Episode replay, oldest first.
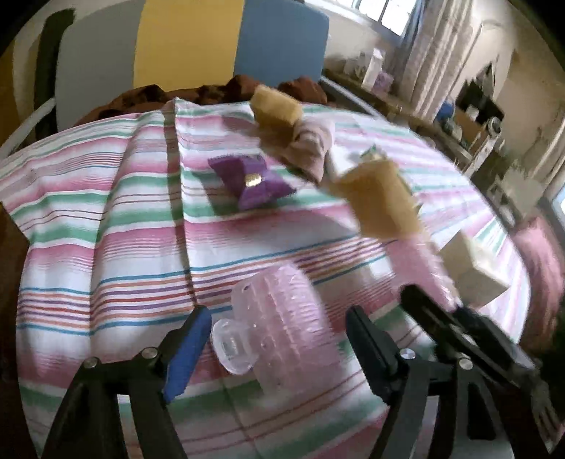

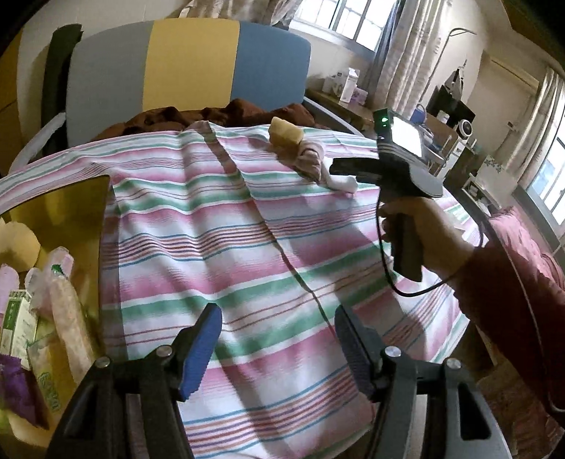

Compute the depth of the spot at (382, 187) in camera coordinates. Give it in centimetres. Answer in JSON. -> {"value_cm": 24.1}
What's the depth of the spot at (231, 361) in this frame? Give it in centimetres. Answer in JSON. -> {"value_cm": 14.8}
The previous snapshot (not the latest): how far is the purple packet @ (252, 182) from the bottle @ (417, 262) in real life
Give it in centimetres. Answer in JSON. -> {"value_cm": 13.6}
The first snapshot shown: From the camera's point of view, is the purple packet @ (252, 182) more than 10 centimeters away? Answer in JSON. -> {"value": true}
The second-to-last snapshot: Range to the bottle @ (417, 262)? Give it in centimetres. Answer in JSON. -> {"value_cm": 13.3}
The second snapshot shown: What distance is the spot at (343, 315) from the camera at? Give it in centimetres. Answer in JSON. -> {"value_cm": 10.0}
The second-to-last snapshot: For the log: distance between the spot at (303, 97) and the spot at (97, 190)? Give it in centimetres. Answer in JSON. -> {"value_cm": 40.0}
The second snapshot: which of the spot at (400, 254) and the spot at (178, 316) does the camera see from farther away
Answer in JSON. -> {"value": "spot at (400, 254)"}
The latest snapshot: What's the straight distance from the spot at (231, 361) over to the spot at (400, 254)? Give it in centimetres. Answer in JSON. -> {"value_cm": 20.8}
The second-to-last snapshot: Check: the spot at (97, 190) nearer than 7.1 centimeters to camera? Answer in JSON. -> {"value": false}
